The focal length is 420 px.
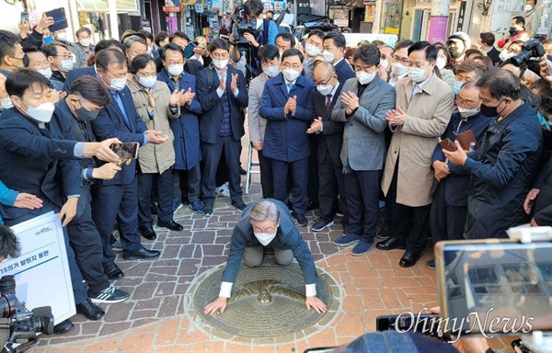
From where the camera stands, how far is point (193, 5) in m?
21.4

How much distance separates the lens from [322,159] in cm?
519

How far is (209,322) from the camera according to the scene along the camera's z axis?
142 inches

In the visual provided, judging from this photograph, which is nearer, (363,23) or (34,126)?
(34,126)

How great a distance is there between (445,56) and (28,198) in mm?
5186

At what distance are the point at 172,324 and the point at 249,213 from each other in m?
1.16

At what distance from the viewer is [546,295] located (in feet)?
4.75

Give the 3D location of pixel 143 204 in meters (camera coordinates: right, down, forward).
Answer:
(-1.58, 0.34, 4.97)

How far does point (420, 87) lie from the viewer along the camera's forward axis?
4133 mm

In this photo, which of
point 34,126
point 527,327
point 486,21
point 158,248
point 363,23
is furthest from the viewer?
point 363,23

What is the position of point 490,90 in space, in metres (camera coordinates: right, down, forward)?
(1.65, -0.66, 3.20)

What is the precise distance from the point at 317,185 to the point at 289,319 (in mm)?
2580

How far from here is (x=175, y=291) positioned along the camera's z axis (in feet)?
13.3

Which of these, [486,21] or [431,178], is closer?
[431,178]

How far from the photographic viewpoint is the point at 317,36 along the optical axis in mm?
6094

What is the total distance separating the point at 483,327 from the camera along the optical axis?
57.0 inches

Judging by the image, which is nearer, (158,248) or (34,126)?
(34,126)

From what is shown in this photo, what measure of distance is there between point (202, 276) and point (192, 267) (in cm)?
24

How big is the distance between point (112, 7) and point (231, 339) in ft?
39.3

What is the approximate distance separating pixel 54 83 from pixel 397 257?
429 centimetres

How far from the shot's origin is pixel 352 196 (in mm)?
4867

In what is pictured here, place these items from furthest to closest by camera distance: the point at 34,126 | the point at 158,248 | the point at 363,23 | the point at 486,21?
the point at 363,23 → the point at 486,21 → the point at 158,248 → the point at 34,126

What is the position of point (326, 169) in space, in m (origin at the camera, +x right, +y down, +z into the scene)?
(0.63, -0.09, 5.20)
